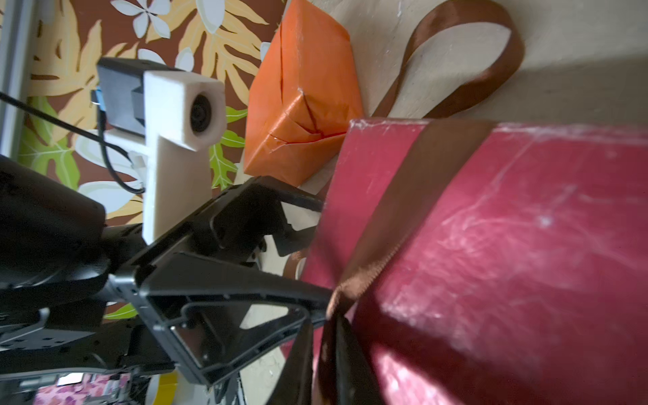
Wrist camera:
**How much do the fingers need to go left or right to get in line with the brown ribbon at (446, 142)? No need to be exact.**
right 4 cm

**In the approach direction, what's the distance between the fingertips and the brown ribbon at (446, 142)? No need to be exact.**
approx. 1 cm

